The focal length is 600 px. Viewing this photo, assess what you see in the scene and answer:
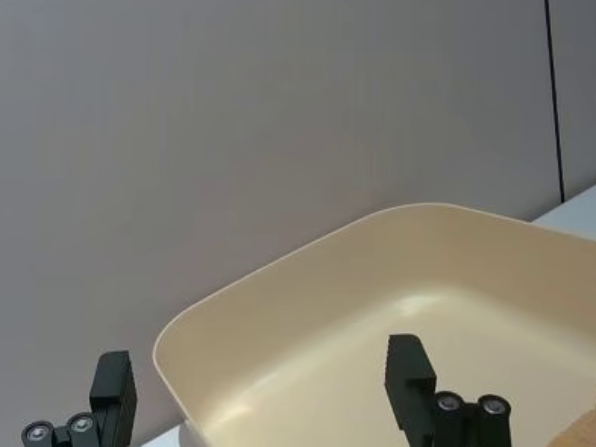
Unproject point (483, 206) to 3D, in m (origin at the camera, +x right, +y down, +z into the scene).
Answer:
(0.159, -0.014, 0.541)

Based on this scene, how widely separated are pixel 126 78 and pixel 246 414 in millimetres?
217

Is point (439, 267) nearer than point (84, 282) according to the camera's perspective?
No

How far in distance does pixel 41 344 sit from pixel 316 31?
10.52 inches

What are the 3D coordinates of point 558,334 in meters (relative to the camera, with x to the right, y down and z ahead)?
(0.164, 0.070, 0.394)

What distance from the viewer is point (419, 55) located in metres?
0.46

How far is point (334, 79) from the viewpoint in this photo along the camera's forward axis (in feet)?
1.38

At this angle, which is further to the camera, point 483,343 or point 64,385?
point 483,343

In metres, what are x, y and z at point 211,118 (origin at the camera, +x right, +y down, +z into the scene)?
(-0.055, -0.066, 0.375)

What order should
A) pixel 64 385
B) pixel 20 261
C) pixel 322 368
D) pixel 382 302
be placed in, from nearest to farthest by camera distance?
pixel 20 261 < pixel 64 385 < pixel 322 368 < pixel 382 302

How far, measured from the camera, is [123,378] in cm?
16.5

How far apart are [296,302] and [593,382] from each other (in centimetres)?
18.9

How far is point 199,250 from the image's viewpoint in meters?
0.39

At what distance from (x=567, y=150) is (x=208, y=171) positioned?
1.214 feet

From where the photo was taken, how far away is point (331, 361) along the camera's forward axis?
1.346ft

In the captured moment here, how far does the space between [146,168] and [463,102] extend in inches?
10.62

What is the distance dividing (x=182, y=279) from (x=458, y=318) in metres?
0.20

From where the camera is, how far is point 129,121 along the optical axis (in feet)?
1.13

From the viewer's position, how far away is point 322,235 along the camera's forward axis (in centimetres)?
44.7

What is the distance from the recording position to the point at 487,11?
48.9 cm

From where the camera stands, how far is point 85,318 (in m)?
0.36

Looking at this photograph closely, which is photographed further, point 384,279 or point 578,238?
point 384,279

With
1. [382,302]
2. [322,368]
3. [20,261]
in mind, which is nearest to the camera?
[20,261]
